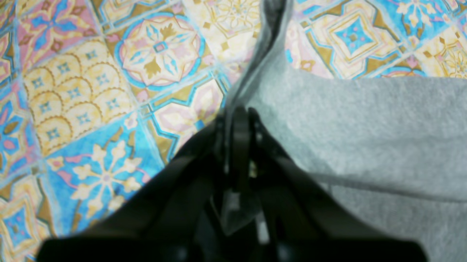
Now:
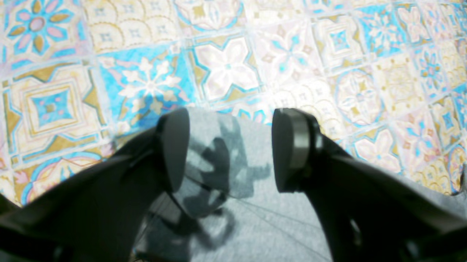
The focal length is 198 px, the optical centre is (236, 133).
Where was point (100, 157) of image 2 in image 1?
out of view
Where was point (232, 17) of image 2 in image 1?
[193, 60]
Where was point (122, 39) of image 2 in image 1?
[70, 131]
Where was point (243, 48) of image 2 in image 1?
[216, 93]
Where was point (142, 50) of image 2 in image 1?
[93, 136]
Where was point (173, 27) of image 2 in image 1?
[125, 97]
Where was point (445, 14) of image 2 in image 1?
out of view
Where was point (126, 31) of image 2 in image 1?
[73, 119]
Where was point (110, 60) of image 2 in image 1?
[59, 160]
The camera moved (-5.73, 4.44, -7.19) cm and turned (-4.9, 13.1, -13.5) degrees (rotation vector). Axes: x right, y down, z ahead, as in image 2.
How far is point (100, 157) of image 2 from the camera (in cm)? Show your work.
Same point in image 1: out of view, so can't triangulate
Depth by eye ~ 18.8 cm
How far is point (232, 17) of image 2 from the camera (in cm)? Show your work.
Same point in image 1: (193, 60)
Lens distortion: small
With the camera's turn undone = (193, 60) rotated by (4.9, -13.1, 13.5) degrees = (163, 19)
Parallax in x = 163 - 232 = -69 px
Pixels from centre = 163 - 236 = -73 px
Depth = (focal length * move right - pixels from centre * move ahead) / parallax = (198 * (-5.73) - (-73) * (-7.19)) / (-69) = (-1134.54 - 524.87) / (-69) = -1659.41 / (-69) = 24.0 cm
